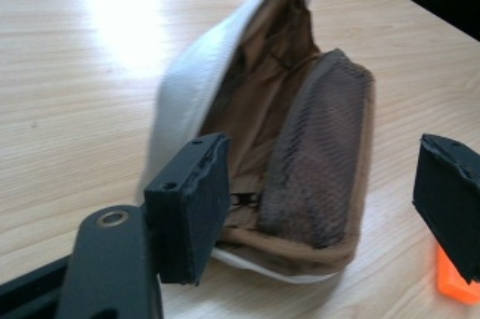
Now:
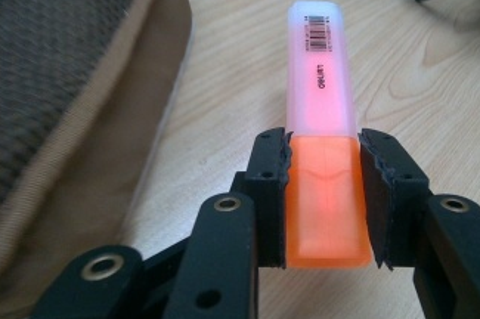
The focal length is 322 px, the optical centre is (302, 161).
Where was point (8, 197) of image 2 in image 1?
[350, 210]
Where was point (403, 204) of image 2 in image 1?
moved
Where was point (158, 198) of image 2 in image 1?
[365, 230]
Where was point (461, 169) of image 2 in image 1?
out of view
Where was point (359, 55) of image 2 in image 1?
hidden
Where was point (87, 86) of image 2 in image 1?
[359, 162]
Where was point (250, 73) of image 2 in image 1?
[403, 165]
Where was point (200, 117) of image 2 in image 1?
[379, 187]
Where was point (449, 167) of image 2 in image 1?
out of view
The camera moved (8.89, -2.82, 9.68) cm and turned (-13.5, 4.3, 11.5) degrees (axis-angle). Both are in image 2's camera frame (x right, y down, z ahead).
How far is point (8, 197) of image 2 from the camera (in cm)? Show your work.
Same point in image 1: (350, 210)
Lens distortion: small
With the camera's turn undone = (350, 210) rotated by (13.5, -4.3, -11.5) degrees = (327, 126)
Shift in x = 327 − 8 = 319 px
Pixels from centre = 327 − 302 = 25 px
Depth = (focal length × move right − pixels from centre × move ahead) / shift = (322 × 8.89 − 25 × 9.68) / 319 = (2862.58 − 242) / 319 = 2620.58 / 319 = 8.2 cm
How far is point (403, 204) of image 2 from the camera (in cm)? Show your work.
Same point in image 1: it moved, so can't triangulate
Estimated depth ≈ 8.0 cm
